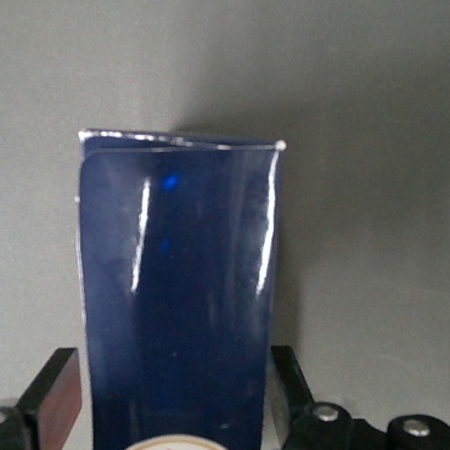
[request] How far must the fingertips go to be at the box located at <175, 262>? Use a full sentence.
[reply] The straight-line distance between the gripper tips and the box located at <175, 262> is 0.074 metres.
